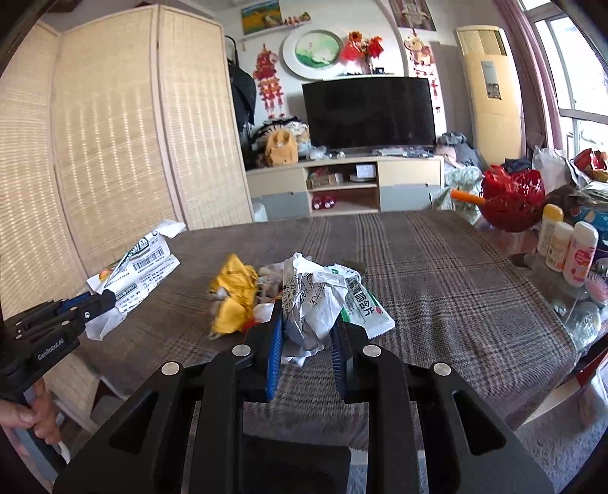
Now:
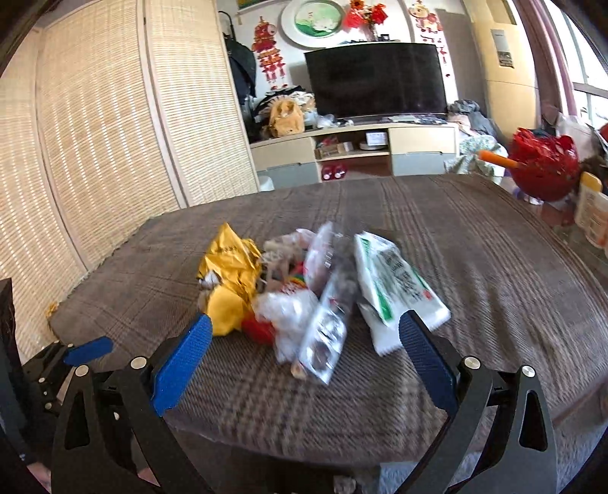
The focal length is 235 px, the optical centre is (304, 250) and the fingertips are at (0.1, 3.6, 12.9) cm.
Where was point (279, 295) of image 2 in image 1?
[271, 305]
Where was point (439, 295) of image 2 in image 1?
[390, 312]
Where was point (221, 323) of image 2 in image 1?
[229, 324]
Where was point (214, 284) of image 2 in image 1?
[224, 296]
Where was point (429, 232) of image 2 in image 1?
[393, 264]
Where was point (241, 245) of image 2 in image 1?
[244, 270]
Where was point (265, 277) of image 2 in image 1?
[260, 295]
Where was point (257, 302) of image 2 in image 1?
[255, 310]
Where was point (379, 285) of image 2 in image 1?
[343, 302]
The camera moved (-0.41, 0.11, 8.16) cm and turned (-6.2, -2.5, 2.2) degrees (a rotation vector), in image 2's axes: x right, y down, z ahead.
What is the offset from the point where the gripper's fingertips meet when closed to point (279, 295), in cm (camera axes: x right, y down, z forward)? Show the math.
In image 1: (271, 305)
Lens distortion: too large to triangulate
Depth ≈ 16.1 cm
Right of the camera = (x - centre x) * depth / focal length = (279 - 304) * 16.1 / 235 = -1.7 cm
Down from the camera = (y - centre y) * depth / focal length = (295 - 250) * 16.1 / 235 = 3.1 cm
From the fingertips = (right, down, depth) - fingertips = (-1.7, 3.1, 16.1) - (0.1, 3.6, 12.9) = (-1.8, -0.5, 3.2) cm
Would the fingertips close on that exact spot? no
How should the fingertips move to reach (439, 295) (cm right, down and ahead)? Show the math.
In image 1: (390, 312)
Lens distortion: too large to triangulate
Depth ≈ 18.9 cm
Right of the camera ≈ 12.6 cm
Down from the camera ≈ 4.3 cm
From the fingertips = (right, down, depth) - fingertips = (12.6, 4.3, 18.9) - (0.1, 3.6, 12.9) = (12.5, 0.7, 6.0) cm
Would the fingertips close on that exact spot? no
